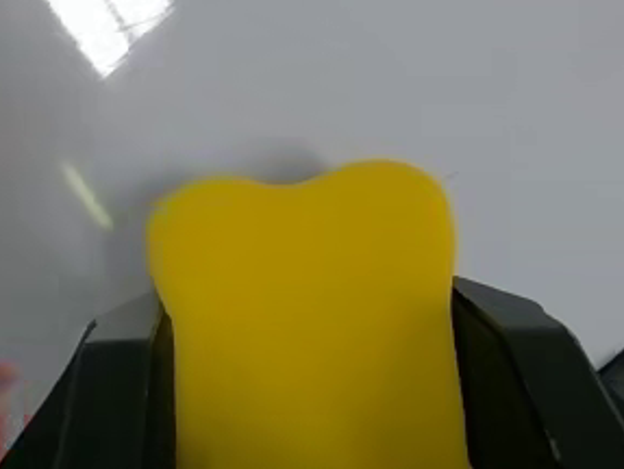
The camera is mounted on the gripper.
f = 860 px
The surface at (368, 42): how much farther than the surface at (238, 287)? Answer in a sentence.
From the camera, the surface at (368, 42) is more distant than the surface at (238, 287) by 3.1 cm.

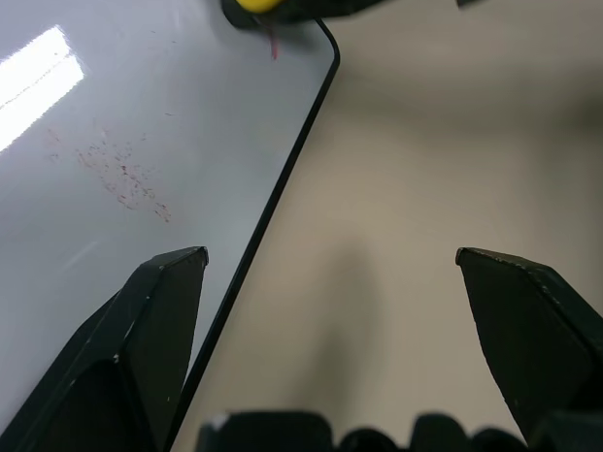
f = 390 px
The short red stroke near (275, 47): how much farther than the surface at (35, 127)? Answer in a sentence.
From the camera, the short red stroke near (275, 47) is more distant than the surface at (35, 127) by 7.2 cm.

